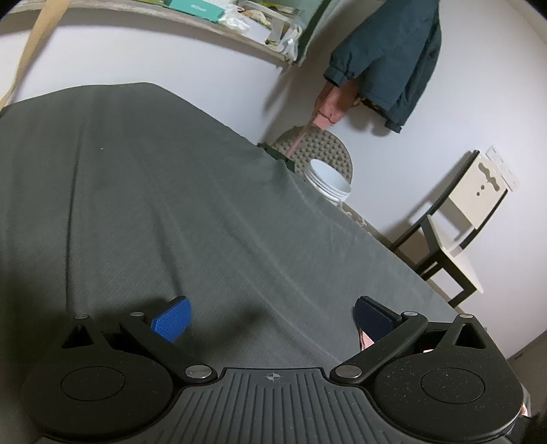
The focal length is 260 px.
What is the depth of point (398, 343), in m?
0.074
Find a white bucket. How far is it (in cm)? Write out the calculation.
Position in the image: (323, 178)
Endpoints: (308, 163), (346, 198)
Apparent size = sqrt((346 - 308)^2 + (198 - 163)^2) = 52 px
Actual size ≈ 24.2 cm
Depth = focal length * actual size / apparent size = 260 * 24.2 / 52 = 121.0 cm
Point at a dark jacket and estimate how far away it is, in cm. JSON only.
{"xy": [392, 51], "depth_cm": 73.4}
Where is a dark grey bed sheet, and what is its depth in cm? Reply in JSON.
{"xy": [132, 202], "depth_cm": 18.8}
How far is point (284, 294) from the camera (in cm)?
21.4
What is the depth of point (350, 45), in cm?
70.4
